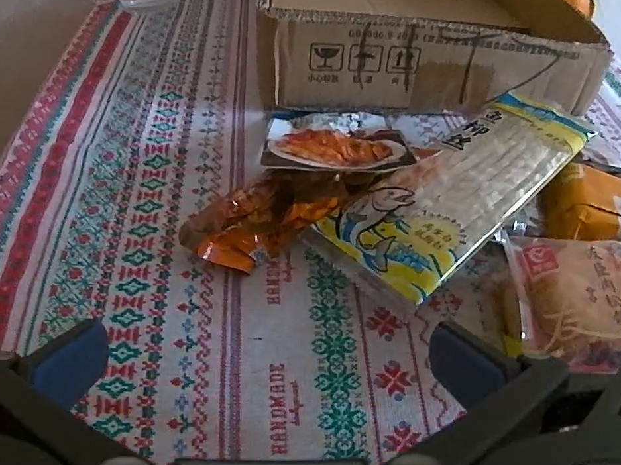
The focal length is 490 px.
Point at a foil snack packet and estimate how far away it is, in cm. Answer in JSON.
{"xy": [255, 219], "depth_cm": 23.3}
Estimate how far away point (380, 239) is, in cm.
21.5
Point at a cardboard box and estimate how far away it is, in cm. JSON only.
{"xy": [415, 29], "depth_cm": 27.0}
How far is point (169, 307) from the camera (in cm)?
21.7
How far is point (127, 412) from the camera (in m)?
0.18
